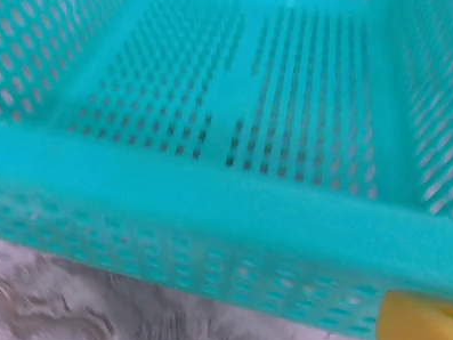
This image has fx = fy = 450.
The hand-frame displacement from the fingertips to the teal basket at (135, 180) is 0.7 cm left, 2.4 cm up and 1.4 cm forward.
